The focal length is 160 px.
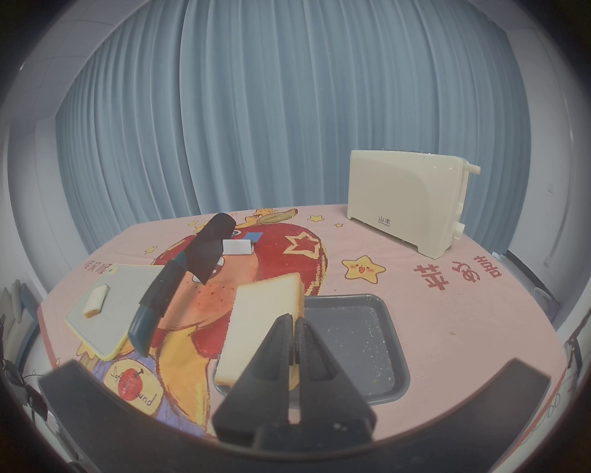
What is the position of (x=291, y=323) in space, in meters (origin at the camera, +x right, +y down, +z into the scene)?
(-0.002, 0.048, 0.081)

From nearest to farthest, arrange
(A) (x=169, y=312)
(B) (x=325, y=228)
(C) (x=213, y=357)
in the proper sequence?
(C) (x=213, y=357), (A) (x=169, y=312), (B) (x=325, y=228)

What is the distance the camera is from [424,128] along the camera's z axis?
68.6 cm

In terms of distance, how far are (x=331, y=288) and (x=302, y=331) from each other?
0.13 m

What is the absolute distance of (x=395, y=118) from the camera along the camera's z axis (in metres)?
0.69

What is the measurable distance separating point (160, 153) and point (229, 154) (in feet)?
1.79

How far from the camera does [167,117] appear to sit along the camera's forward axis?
0.70 metres

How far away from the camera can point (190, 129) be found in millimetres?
757

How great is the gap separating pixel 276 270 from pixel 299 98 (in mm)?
911

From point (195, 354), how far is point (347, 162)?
1.00m

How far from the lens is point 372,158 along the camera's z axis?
26.0 cm

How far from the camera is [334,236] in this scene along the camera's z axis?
306 mm

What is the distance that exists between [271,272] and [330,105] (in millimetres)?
923

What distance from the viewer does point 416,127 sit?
0.69m

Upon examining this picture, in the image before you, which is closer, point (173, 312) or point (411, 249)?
point (173, 312)

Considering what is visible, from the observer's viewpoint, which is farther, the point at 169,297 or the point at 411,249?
the point at 411,249

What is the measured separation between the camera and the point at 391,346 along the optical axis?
0.368 ft

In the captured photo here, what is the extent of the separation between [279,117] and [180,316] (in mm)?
951

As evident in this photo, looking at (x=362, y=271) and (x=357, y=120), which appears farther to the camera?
(x=357, y=120)

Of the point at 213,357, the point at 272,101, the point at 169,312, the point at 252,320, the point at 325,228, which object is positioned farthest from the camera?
the point at 272,101

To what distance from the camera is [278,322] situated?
79mm

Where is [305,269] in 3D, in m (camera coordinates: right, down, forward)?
(0.016, 0.048, 0.230)

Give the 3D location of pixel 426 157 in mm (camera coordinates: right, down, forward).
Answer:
(196, -118, 181)
